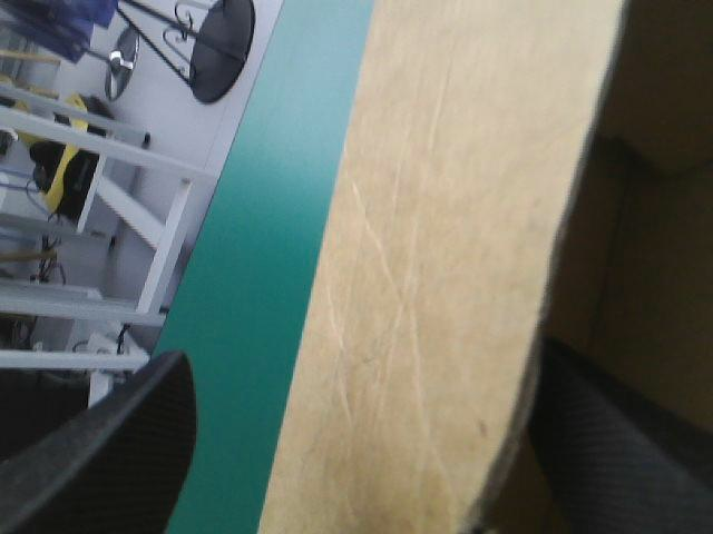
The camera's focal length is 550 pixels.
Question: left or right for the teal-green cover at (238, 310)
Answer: left

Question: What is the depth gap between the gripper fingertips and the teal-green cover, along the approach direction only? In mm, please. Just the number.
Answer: 344

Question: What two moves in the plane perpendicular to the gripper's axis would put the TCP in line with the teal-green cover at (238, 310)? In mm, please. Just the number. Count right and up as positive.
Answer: -101, -165

